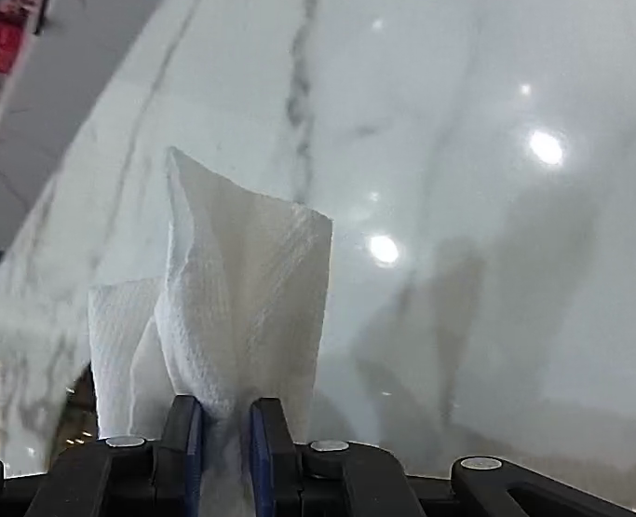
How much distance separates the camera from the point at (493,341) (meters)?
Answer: approximately 0.187 m
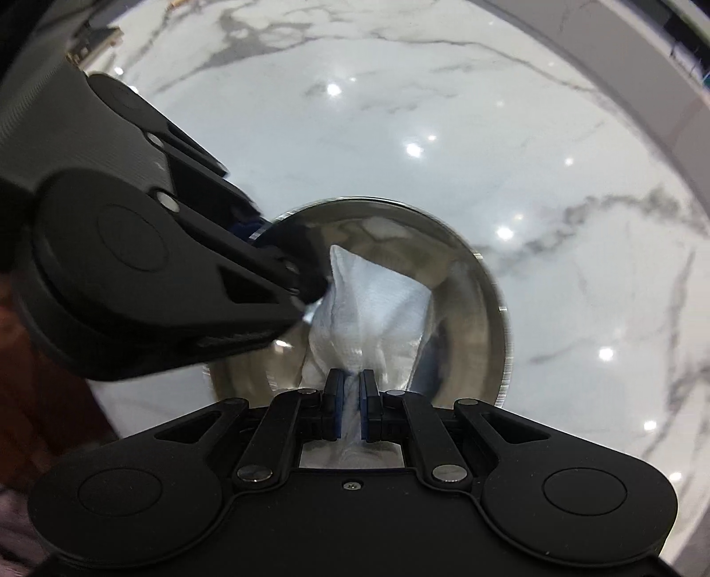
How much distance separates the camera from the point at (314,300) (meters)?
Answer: approximately 0.145 m
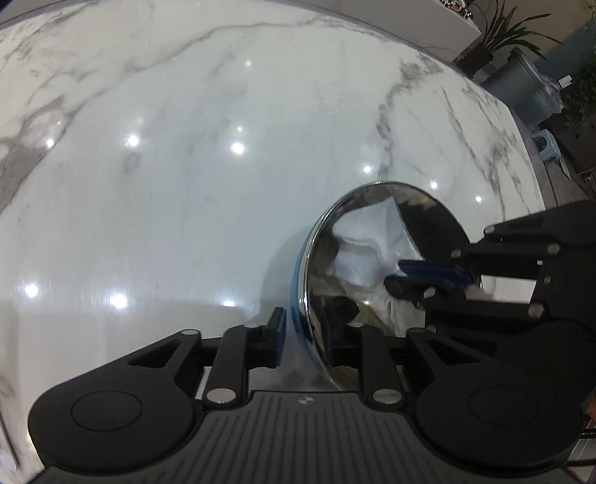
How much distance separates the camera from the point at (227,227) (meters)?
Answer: approximately 0.189 m
